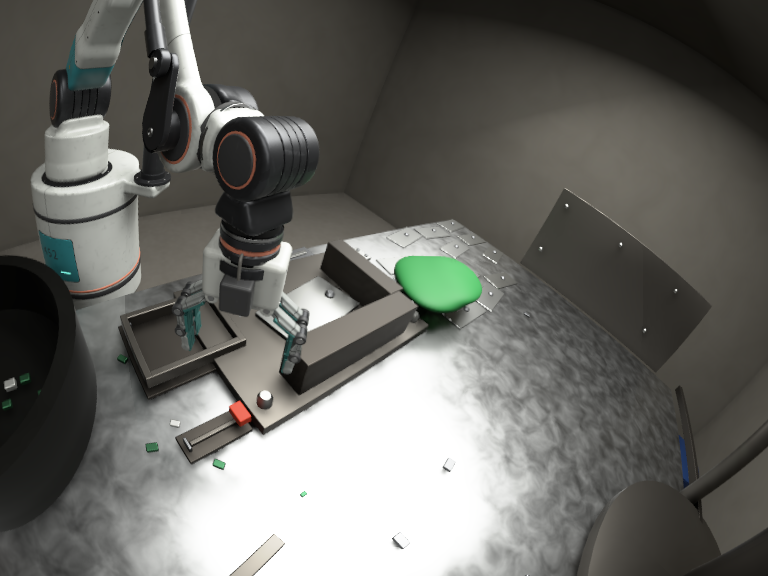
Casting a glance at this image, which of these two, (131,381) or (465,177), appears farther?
(465,177)

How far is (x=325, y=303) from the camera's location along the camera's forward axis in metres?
0.740

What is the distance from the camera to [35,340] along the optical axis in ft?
1.173

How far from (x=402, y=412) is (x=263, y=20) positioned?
8.892 ft

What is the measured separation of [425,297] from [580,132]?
94.48 inches

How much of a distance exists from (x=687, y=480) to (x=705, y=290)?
1.499 meters

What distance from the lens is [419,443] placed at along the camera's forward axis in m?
0.576

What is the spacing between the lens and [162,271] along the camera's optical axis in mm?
1775

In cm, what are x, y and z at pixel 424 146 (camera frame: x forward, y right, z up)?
(308.7, 40.6, 141.7)

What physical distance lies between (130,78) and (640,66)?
12.255 ft

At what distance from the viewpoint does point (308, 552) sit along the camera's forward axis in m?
0.352

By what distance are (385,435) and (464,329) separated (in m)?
0.460

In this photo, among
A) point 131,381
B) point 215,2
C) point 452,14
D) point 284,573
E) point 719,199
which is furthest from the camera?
point 452,14

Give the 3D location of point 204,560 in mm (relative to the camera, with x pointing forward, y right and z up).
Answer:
(284, -237, -360)

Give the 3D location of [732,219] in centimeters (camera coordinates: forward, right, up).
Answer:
(150.7, 273.3, 53.7)

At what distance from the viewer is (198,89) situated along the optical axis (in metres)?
0.230

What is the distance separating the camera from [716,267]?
1684mm

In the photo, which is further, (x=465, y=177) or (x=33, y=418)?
(x=465, y=177)

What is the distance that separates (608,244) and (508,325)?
2.468ft

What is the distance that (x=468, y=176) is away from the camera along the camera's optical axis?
290.2 cm

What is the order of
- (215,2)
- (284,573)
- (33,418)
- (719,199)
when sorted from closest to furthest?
(33,418) < (284,573) < (215,2) < (719,199)

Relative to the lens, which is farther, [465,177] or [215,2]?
[465,177]

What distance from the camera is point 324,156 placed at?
327.0 centimetres
